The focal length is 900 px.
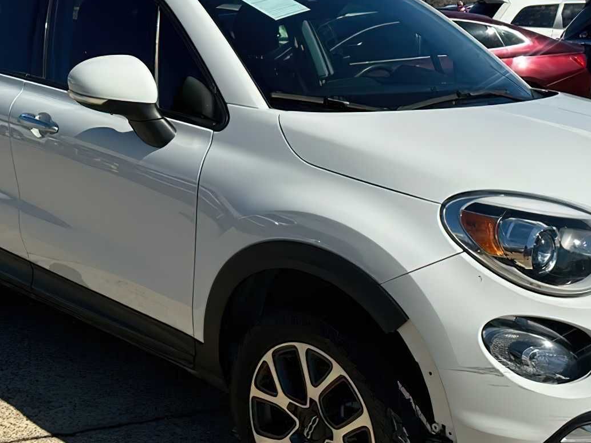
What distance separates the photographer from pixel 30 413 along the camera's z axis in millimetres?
3654

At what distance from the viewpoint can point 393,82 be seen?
317 cm

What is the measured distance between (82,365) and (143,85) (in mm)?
1710

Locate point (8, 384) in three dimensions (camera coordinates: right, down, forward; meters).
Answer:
(-1.21, 0.70, 3.93)

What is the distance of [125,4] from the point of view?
133 inches

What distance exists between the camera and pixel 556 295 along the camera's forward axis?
86.4 inches

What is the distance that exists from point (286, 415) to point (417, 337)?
64cm

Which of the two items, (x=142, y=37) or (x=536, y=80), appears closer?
(x=142, y=37)

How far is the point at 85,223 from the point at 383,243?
142cm

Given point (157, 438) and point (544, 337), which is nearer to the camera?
point (544, 337)

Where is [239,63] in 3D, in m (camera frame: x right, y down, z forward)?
(-0.18, -0.51, 2.95)

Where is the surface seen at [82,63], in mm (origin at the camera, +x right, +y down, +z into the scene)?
(-677, -506, 2979)

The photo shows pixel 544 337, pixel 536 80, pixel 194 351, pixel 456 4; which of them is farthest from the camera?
pixel 456 4

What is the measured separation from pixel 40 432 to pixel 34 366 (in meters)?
0.68

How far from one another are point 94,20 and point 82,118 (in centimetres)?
42

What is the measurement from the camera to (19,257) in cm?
383

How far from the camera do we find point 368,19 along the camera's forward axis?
3.47m

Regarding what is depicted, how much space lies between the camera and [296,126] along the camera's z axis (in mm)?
2706

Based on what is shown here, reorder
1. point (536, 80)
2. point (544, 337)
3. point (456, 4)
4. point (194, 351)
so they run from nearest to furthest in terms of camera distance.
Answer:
point (544, 337)
point (194, 351)
point (536, 80)
point (456, 4)

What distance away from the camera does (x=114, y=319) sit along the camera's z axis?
3.35 metres

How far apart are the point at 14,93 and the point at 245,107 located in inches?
53.9

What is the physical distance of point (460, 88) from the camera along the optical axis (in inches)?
130
